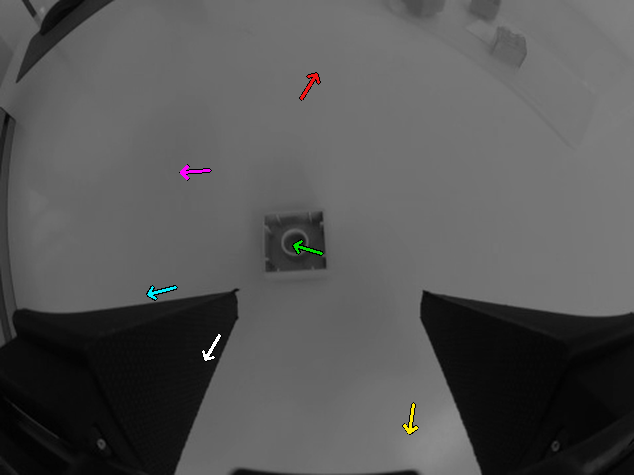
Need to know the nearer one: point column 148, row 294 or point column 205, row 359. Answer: Point column 205, row 359
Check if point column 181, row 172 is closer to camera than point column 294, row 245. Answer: No
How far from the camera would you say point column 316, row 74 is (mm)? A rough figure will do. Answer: Approx. 202 millimeters
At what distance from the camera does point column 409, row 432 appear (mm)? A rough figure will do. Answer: Approx. 133 millimeters
